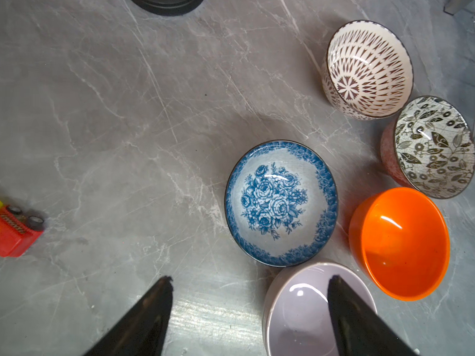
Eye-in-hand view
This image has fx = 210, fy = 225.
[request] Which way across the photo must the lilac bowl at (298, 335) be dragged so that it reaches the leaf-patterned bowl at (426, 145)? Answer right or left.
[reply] right
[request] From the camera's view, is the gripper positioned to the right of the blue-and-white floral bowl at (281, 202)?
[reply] no
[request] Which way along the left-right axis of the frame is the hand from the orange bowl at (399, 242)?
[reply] left
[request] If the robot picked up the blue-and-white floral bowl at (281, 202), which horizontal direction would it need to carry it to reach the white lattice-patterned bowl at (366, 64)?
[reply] right
